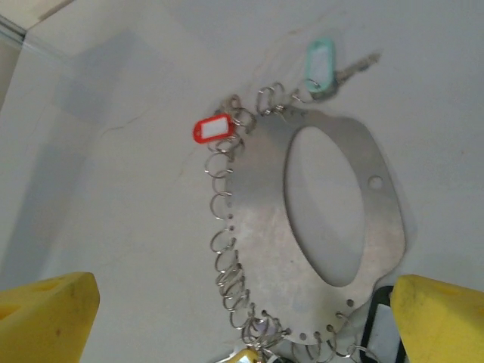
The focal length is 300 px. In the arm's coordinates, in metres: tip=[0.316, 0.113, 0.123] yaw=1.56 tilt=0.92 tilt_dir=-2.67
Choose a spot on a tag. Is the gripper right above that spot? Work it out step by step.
Tag: pixel (215, 128)
Spot straight below the gripper: (337, 284)
Gap right in the image ≈ -0.096 m
Gap up in the image ≈ 0.132 m
Image right, in the arm's axes = (cos(yaw), sin(yaw)) = (cos(1.56), sin(1.56)) = (0.011, 1.000)
Image up, in the arm's axes = (-sin(yaw), cos(yaw)) = (-1.000, 0.011)
Move = gap right · image right + gap up · image up = -0.096 · (0.011, 1.000) + 0.132 · (-1.000, 0.011) = (-0.133, -0.095) m
Target = tip + move = (0.316, 0.113) + (-0.133, -0.095) = (0.183, 0.018) m
Length of the move = √((-0.133)² + (-0.095)²) = 0.163 m
Lined up (within 0.02 m)? 0.163 ≥ 0.02, so no
